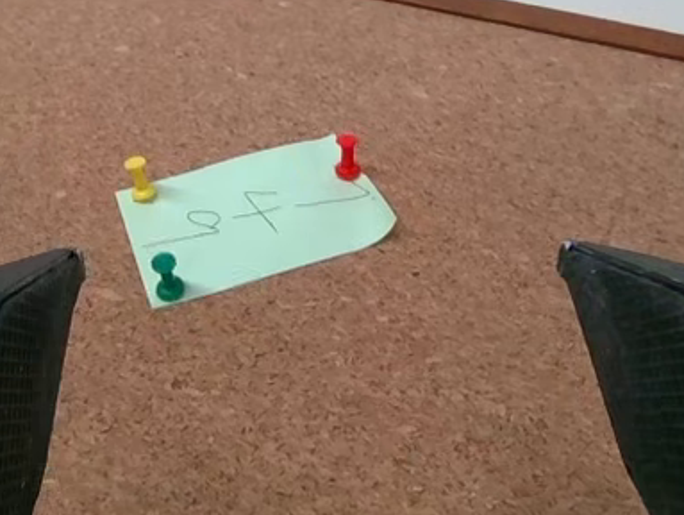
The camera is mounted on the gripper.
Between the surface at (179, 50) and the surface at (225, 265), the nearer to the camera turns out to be the surface at (225, 265).
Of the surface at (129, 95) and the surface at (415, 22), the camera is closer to the surface at (129, 95).
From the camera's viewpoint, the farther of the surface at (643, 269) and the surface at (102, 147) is the surface at (102, 147).
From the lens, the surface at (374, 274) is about 0.20 metres away.
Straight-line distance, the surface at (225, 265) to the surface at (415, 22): 0.15 metres.
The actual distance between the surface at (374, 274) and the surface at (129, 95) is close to 0.12 metres.
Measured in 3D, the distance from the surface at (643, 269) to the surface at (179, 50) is 0.22 metres.
